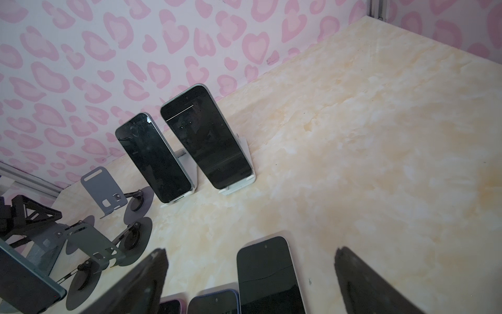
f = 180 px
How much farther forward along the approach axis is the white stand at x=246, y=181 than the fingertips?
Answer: 17.8 cm
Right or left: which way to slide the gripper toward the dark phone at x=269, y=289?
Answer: right
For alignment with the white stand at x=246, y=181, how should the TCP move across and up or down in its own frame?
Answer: 0.6 cm to the left, 7.2 cm down
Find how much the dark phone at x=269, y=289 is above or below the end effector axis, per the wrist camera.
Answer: 11.8 cm down
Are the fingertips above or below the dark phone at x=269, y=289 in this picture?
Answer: above
